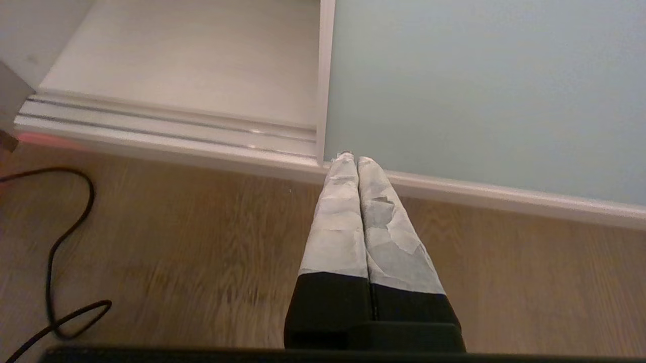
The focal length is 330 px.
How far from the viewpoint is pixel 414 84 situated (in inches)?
18.31

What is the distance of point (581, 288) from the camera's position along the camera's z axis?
698 millimetres

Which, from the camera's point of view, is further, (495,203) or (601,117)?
(495,203)

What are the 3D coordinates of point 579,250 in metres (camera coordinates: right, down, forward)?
(0.582, 0.156, 0.734)

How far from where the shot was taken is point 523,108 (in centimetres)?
48.2

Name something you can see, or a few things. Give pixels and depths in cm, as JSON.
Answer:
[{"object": "sliding wardrobe door", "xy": [484, 91], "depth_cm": 46.1}]

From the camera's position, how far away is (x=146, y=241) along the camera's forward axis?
69.1cm

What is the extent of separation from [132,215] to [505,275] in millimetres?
827

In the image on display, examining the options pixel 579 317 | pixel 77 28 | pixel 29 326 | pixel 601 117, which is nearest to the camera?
pixel 601 117

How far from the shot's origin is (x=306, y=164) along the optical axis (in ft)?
2.339

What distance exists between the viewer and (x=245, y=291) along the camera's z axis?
25.97 inches

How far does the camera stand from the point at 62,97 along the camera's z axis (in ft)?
2.453

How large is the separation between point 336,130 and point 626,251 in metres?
0.732

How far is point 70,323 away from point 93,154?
14.76 inches

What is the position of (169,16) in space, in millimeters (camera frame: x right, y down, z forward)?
(-413, -443, 863)

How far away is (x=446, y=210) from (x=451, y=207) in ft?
0.054

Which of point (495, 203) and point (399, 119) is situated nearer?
point (399, 119)

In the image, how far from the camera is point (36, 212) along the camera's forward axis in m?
0.704
